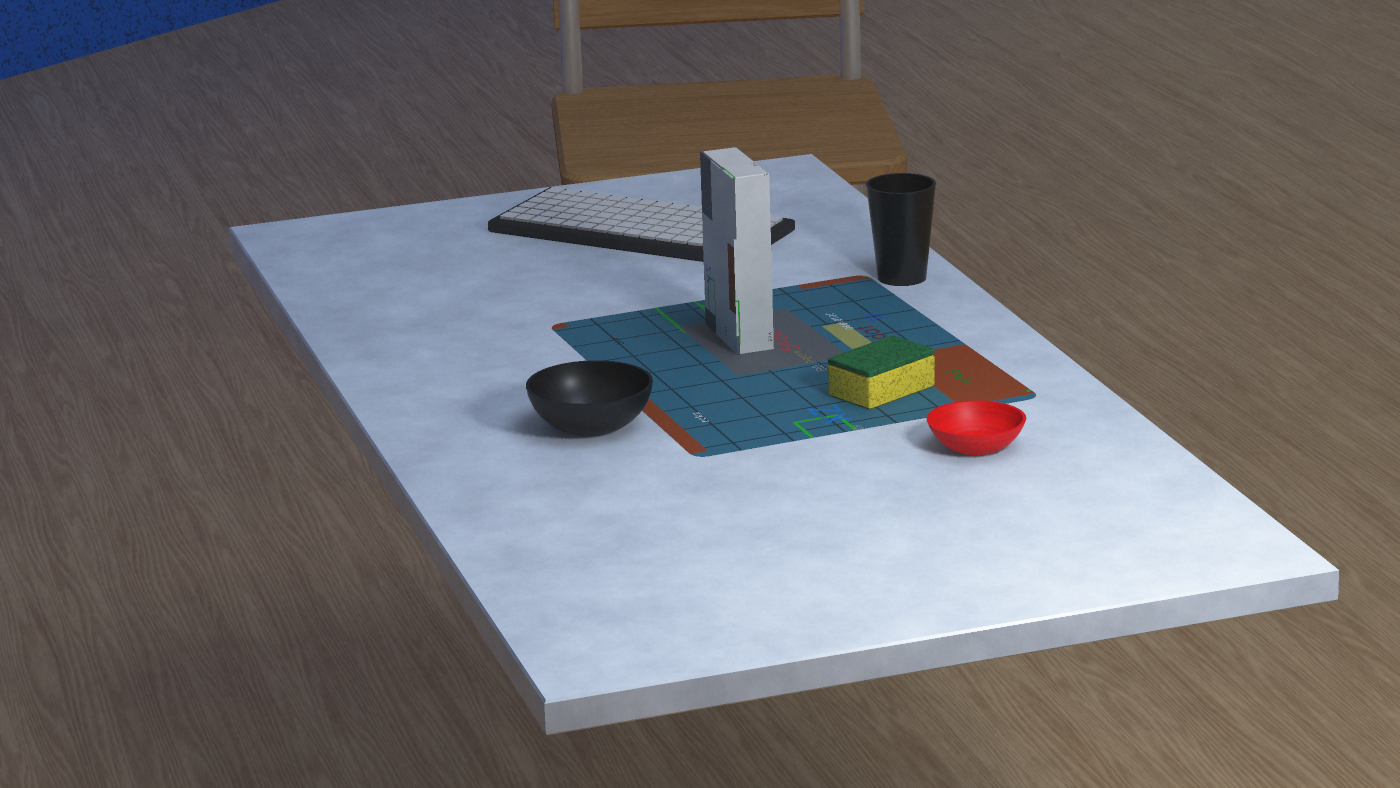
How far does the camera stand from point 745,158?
338.0 centimetres

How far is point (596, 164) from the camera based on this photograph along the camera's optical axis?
447.4 cm

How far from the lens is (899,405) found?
3.245 m

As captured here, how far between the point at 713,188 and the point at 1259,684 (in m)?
1.061

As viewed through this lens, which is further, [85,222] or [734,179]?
[85,222]

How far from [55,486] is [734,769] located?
4.183 feet

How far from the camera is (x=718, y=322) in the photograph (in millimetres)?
3428

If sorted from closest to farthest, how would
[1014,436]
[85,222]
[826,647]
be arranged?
[826,647]
[1014,436]
[85,222]

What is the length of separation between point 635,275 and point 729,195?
11.97 inches

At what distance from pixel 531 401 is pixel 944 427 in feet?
1.224

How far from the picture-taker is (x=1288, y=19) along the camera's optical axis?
22.330 feet

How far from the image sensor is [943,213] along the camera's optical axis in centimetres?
573.6

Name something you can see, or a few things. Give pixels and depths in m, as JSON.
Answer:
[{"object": "bowl", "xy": [976, 425], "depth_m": 3.168}]

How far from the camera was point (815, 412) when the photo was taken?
323.5 cm

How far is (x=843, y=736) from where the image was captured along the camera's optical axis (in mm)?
3961

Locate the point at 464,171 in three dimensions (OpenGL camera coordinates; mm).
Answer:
(-403, 381, -6041)

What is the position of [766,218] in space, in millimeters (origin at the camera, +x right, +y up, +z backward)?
(63, 166, -3348)

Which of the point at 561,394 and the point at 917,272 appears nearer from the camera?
the point at 561,394
